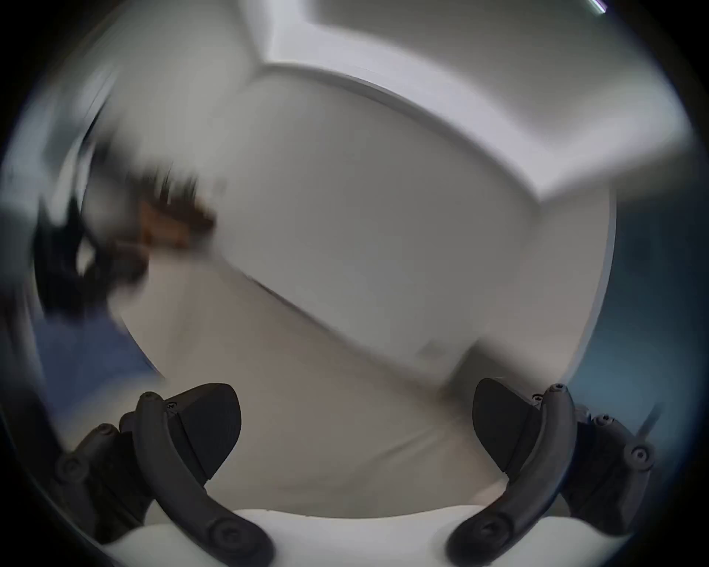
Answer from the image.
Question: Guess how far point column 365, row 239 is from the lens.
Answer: roughly 1.015 meters

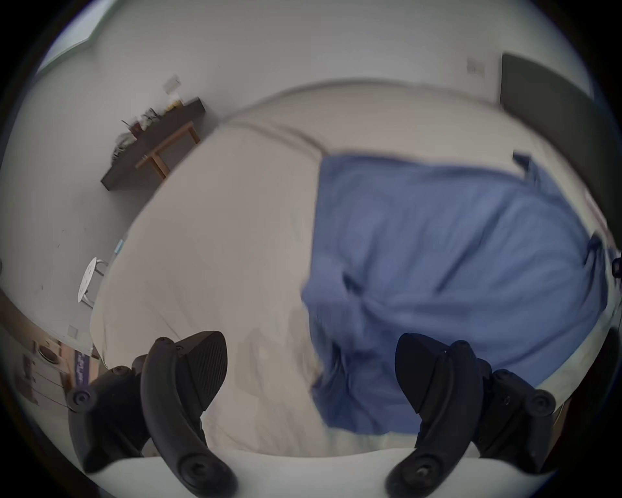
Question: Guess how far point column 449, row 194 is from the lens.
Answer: roughly 0.207 meters

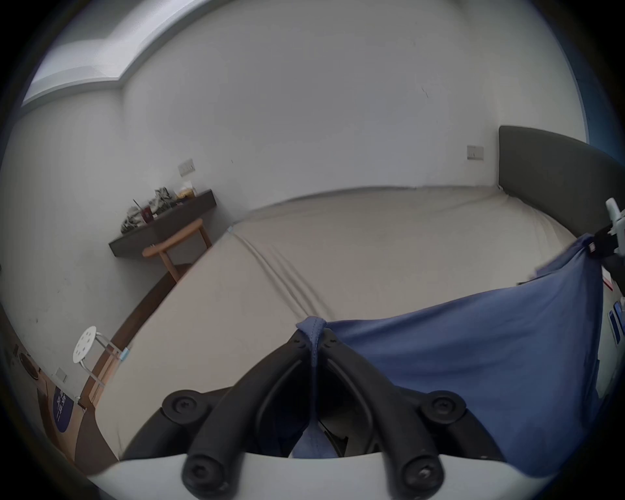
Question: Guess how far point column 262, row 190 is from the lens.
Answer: roughly 1.244 meters

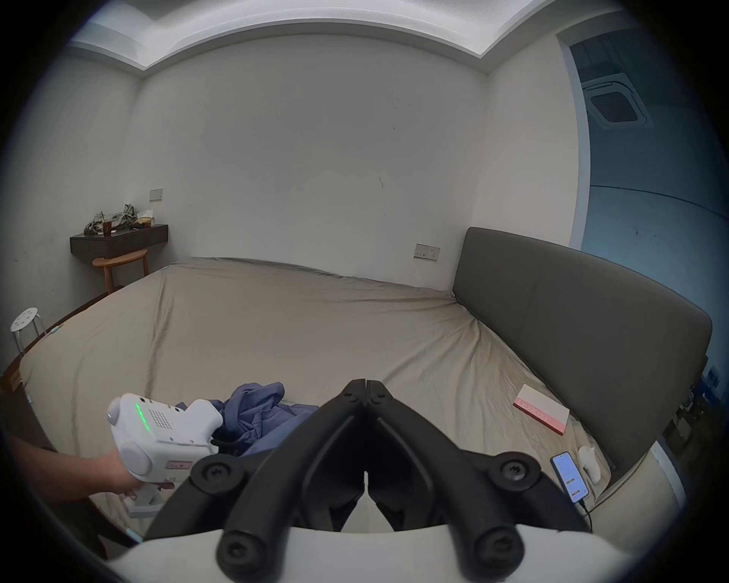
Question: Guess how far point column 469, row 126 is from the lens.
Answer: roughly 1.128 meters

